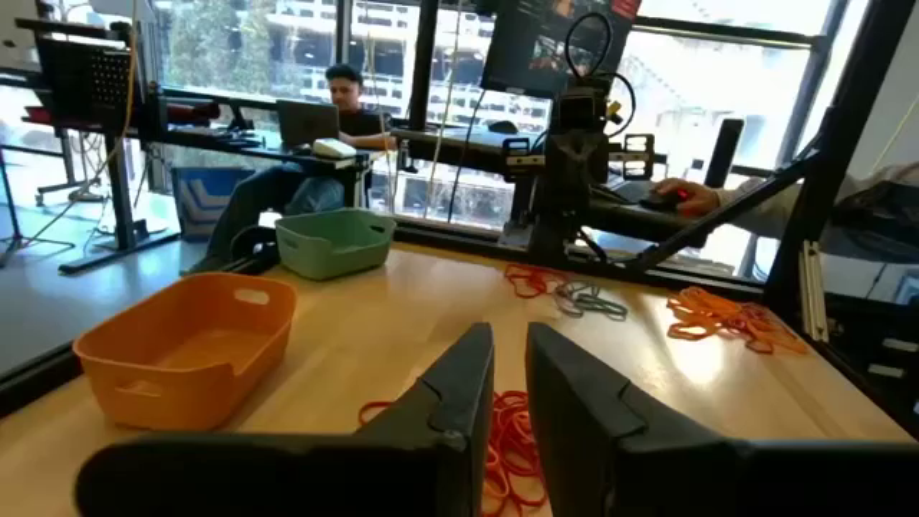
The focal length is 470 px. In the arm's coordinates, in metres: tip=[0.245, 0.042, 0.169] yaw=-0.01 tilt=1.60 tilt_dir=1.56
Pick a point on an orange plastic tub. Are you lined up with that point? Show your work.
Orange plastic tub: pixel (177, 358)
Going straight down, the gripper lands: below the picture
Error right in the picture ~ -0.229 m
Error up in the picture ~ 0.243 m
Picture right, in the arm's axes = (cos(yaw), sin(yaw)) = (cos(-0.01), sin(-0.01)) = (1.000, -0.010)
Picture up, in the arm's axes = (-sin(yaw), cos(yaw)) = (0.010, 1.000)
Move = error right * picture right + error up * picture up = -0.229 * (1.000, -0.010) + 0.243 * (0.010, 1.000) = (-0.227, 0.245) m
Goal = tip + move = (0.245, 0.042) + (-0.227, 0.245) = (0.018, 0.287) m
Distance to move = sqrt((-0.227)**2 + 0.245**2) = 0.334 m
Lined up (within 0.02 m)? 0.334 >= 0.02, so no
